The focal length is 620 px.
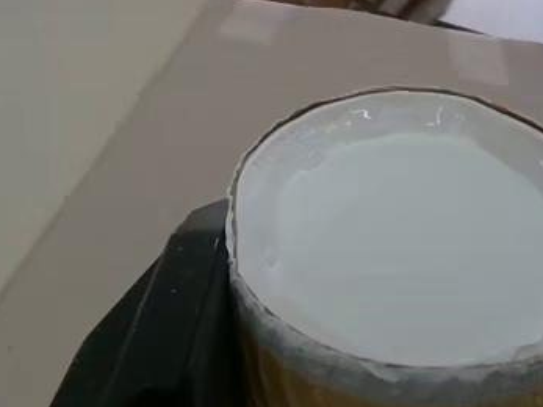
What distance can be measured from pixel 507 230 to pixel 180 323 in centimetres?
4.1

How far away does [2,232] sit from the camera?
369mm

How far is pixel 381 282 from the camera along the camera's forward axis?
71 mm

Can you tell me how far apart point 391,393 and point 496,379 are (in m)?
0.01

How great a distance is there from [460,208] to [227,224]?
0.03 metres

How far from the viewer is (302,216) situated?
0.260 ft

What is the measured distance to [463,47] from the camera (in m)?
0.62

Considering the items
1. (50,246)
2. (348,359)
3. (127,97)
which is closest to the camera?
(348,359)

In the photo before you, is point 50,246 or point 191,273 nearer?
point 191,273

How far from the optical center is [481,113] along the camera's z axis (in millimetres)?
90

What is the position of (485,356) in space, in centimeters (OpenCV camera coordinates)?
(2.2, 1.5, 6.1)

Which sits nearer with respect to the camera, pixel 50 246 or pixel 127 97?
pixel 50 246

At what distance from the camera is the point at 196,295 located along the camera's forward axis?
0.235ft

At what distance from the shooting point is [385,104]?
0.09 m

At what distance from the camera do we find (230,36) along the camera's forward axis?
23.47 inches

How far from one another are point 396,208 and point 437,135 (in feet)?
0.05

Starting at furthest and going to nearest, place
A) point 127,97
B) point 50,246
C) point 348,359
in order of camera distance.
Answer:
point 127,97
point 50,246
point 348,359

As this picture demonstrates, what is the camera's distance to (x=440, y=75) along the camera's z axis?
563 mm

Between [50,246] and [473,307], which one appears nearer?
[473,307]

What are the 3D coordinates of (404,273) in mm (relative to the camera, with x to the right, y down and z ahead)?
(16, 8, 72)

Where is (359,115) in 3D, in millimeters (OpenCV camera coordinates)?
(13, -13, 92)

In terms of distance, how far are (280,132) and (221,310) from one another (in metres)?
0.03
